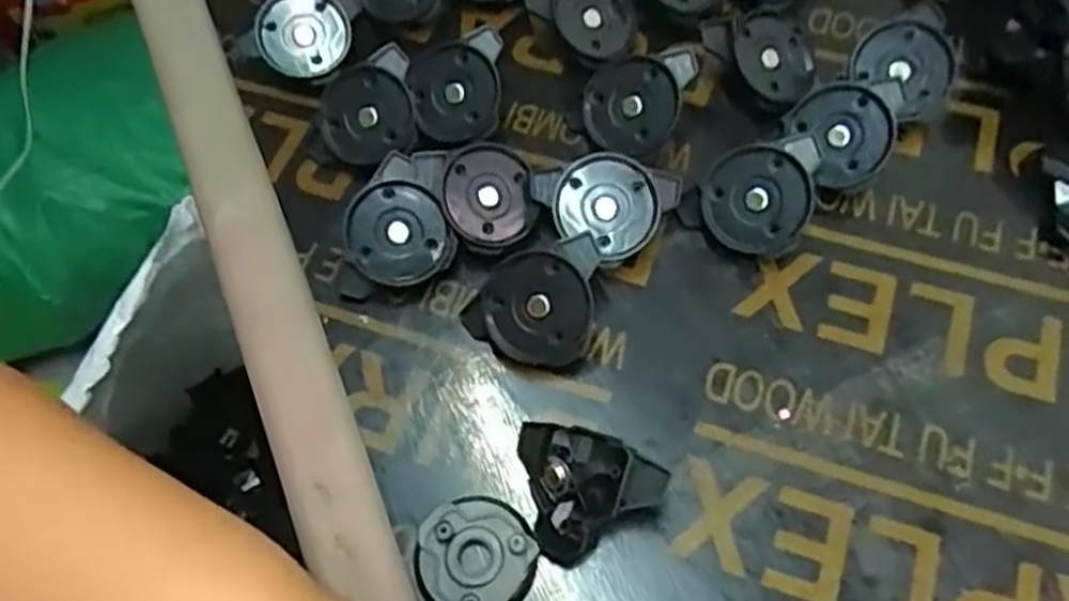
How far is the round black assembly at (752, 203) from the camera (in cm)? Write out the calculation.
Edge pixels: (699, 196), (814, 196)
True size ≈ 4.7 cm
Size in pixels = 814 − 699 = 115 px
Focal length ≈ 810 px
Depth = focal length × true size / size in pixels = 810 × 4.7 / 115 = 33.1 cm
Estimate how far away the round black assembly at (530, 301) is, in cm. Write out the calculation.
Edge pixels: (460, 314), (592, 314)
True size ≈ 5.1 cm
Size in pixels = 592 − 460 = 132 px
Depth = focal length × true size / size in pixels = 810 × 5.1 / 132 = 31.3 cm
